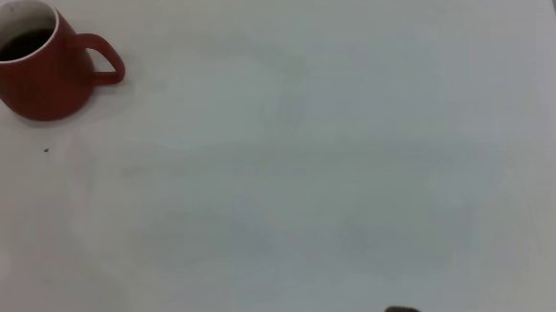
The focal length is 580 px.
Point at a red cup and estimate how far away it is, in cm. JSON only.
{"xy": [48, 84], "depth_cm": 54.5}
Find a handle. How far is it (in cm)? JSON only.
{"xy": [79, 41], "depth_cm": 54.4}
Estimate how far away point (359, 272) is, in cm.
50.5
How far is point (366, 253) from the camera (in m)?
0.514
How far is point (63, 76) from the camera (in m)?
0.553
